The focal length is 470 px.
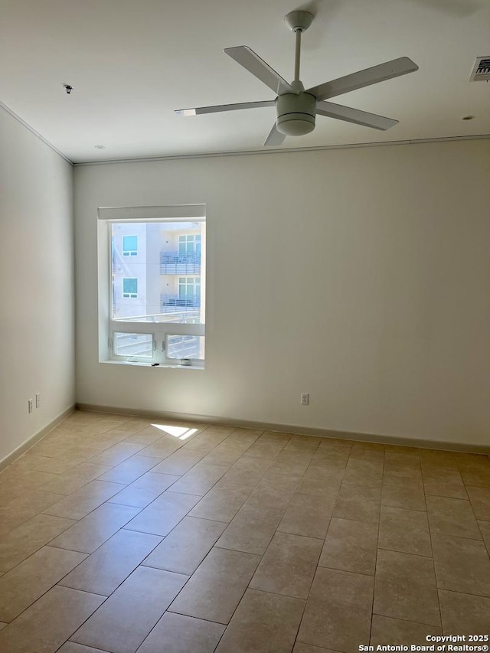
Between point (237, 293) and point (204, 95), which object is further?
point (237, 293)

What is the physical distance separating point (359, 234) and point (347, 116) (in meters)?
2.00

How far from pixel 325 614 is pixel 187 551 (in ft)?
2.73

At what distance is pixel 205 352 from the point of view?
4953mm

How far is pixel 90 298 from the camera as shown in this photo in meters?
5.25

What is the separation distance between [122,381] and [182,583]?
3198 millimetres

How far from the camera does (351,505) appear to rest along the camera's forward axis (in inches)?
126

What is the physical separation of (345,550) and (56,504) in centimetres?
188

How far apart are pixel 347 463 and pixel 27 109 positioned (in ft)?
12.7

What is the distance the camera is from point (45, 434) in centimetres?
453

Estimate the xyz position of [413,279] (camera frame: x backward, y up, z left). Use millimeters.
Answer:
(-4332, 438, -1557)

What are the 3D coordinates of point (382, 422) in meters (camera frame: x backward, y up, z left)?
(-4.49, -0.92, -1.31)

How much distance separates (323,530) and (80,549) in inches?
55.7

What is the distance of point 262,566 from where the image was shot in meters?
2.48

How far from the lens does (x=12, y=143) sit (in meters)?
3.88

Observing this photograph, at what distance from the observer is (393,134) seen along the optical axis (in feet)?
13.4

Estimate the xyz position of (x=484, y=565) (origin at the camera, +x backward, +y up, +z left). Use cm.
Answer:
(-253, -128, -129)

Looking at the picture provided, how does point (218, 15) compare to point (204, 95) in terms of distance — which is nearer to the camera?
point (218, 15)

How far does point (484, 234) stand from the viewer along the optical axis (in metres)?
4.16

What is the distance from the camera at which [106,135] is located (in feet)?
14.0

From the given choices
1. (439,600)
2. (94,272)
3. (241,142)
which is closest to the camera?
(439,600)

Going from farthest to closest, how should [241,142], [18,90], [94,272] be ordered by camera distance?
1. [94,272]
2. [241,142]
3. [18,90]

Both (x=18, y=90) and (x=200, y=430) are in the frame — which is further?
(x=200, y=430)
